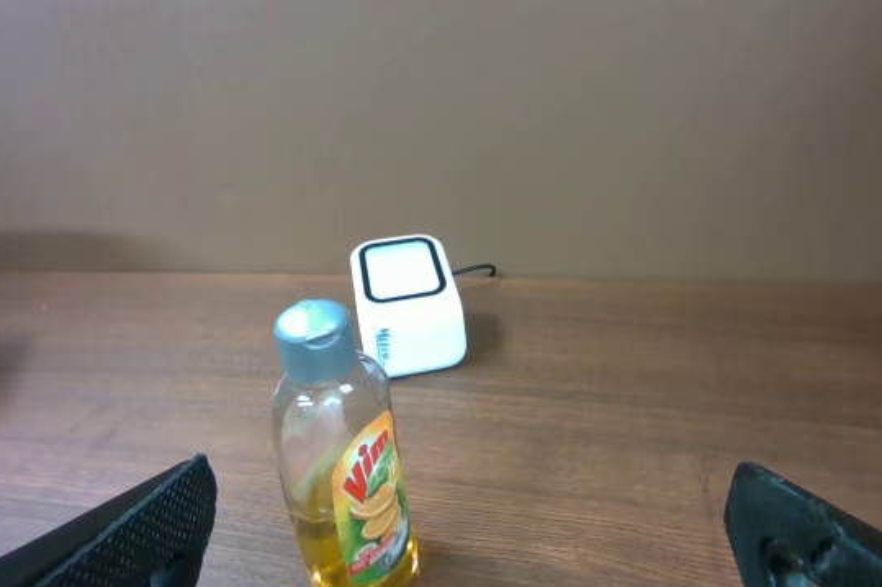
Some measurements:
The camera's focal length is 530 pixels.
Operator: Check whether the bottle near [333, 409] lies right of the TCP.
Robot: no
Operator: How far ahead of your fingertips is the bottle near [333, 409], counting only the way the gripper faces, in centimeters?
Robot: 11.5cm
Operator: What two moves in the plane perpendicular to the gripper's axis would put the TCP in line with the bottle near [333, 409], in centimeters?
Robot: left 6.0cm / down 7.0cm
